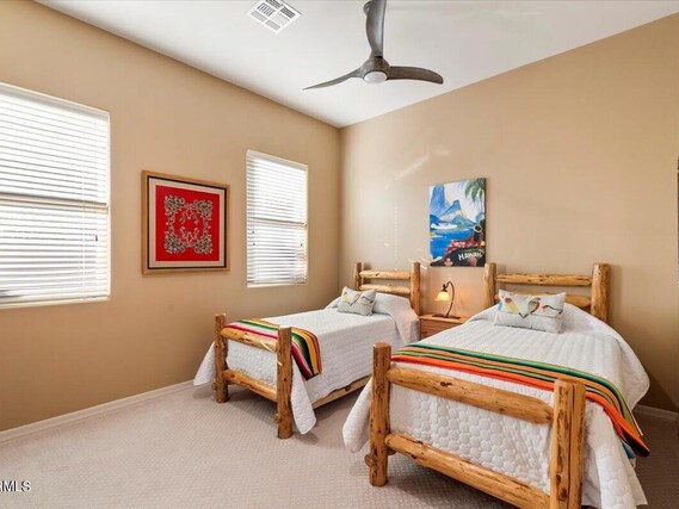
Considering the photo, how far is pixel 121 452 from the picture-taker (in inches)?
93.8

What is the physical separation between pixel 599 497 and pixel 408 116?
4.14 m

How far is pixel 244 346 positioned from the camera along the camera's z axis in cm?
307

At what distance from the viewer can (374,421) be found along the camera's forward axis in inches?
82.6

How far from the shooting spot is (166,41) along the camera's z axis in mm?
3165

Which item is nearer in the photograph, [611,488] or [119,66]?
[611,488]

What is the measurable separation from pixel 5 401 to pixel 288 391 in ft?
6.68

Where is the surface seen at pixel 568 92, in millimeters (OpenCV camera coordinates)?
(2155, -1532, 3455)

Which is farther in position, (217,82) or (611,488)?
(217,82)

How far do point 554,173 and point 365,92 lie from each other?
86.0 inches

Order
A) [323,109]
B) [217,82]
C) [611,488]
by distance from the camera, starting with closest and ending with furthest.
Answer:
[611,488] < [217,82] < [323,109]

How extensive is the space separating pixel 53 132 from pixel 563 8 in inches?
163

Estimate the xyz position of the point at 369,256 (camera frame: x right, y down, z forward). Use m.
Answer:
(0.41, 0.03, 5.01)

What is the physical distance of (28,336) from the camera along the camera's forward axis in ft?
8.55

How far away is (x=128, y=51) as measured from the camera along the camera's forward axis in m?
3.17

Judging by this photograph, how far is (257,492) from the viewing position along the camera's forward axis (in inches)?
79.0

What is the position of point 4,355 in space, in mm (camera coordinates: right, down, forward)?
(-2429, 734, 2498)

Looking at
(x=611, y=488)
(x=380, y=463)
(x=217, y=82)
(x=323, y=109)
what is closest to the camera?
(x=611, y=488)

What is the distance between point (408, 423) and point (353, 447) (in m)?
0.39

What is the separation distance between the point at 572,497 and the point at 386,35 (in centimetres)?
335

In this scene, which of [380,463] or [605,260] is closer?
[380,463]

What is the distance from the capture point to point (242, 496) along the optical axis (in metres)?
1.97

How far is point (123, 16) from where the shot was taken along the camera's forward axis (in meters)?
2.83
